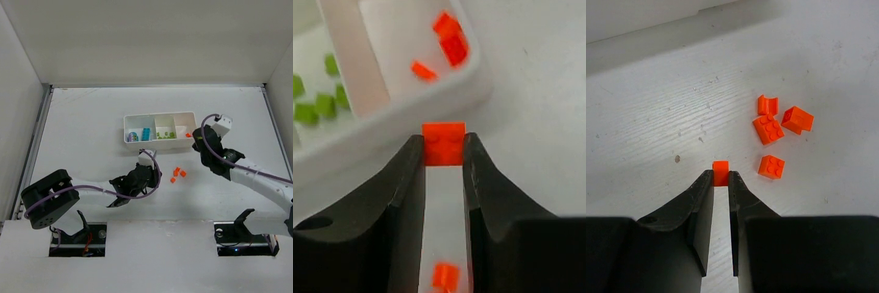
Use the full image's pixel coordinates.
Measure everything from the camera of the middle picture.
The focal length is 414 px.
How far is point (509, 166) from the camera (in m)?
0.285
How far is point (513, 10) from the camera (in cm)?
30.3
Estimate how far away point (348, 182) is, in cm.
32.0
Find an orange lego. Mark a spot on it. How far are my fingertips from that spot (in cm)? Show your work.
Where the fingertips would meet: at (445, 142), depth ≈ 14.9 cm
Orange lego: at (443, 139), depth ≈ 14.4 cm
Forward = object depth - fingertip depth = 14.4 - 14.9 = -0.5 cm
Right of the fingertips ≈ 0.0 cm
Down from the fingertips ≈ -0.2 cm
Total distance = √(forward² + right² + down²) = √((-0.5)² + 0.0² + (-0.2)²) = 0.5 cm
